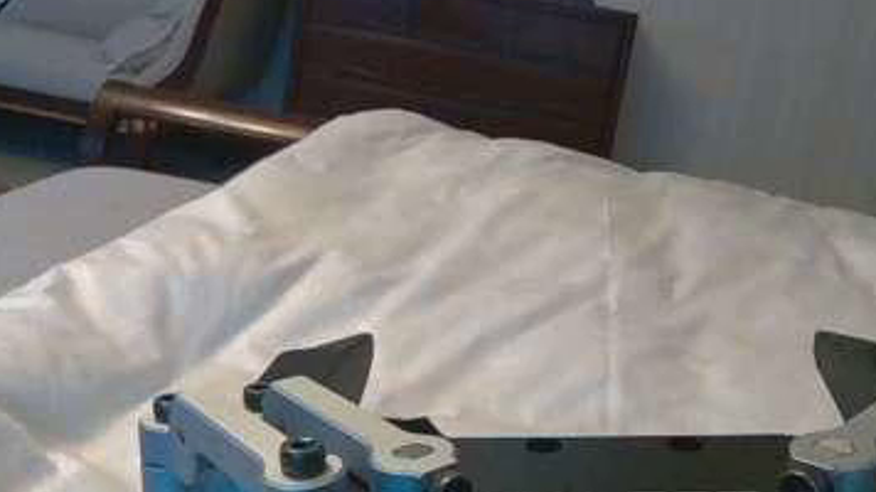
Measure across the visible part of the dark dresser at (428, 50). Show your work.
Actual size ~ 113.9 cm
Edges: (294, 33), (623, 76)
Size in the image = sqrt((623 - 294)**2 + (76 - 33)**2) = 332 px
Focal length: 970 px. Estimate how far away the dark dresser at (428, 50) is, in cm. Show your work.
Distance = focal length * actual size / size in the image = 970 * 113.9 / 332 = 332.8 cm
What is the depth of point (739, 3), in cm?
374.3
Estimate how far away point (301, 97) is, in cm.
337.3
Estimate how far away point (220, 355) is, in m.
0.764
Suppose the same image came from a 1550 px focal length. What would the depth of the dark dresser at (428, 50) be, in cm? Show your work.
Distance = focal length * actual size / size in the image = 1550 * 113.9 / 332 = 531.8 cm
